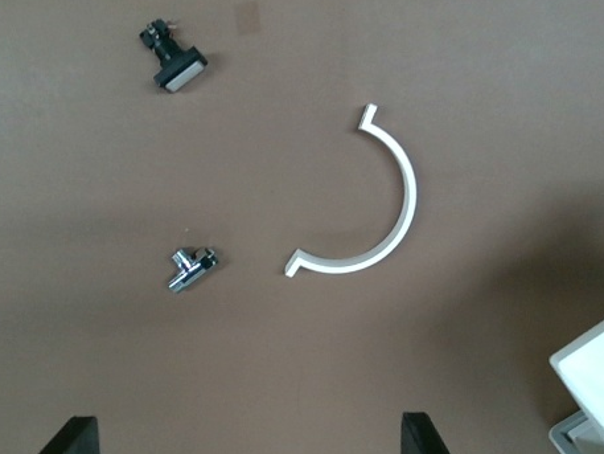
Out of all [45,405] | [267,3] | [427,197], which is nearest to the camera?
[267,3]

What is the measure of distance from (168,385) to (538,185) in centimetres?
46.6

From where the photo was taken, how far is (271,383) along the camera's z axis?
587 mm

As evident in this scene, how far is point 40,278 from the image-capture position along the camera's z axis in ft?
1.827

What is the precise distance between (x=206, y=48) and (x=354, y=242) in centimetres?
25.4

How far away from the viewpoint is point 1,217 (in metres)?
0.543

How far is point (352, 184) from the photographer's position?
21.48 inches

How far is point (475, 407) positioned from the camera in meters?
0.599

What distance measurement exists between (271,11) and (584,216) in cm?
39.5

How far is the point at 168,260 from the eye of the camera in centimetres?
55.7

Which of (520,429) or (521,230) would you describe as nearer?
(521,230)

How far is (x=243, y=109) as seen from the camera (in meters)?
0.528

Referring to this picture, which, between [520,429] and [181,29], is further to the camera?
[520,429]

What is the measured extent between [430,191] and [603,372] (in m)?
0.250

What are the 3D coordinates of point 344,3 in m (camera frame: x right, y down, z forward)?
(0.042, -0.222, 0.511)

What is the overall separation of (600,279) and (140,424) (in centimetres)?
54.9

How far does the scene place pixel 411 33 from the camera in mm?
518

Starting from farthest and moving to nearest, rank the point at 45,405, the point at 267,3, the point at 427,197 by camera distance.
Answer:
the point at 45,405 > the point at 427,197 > the point at 267,3

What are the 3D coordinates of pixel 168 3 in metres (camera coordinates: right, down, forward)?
(-0.133, -0.223, 0.507)

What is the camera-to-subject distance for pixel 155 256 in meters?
0.555

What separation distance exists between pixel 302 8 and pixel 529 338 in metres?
0.435

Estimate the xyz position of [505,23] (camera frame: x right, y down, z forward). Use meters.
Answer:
(0.203, -0.204, 0.518)
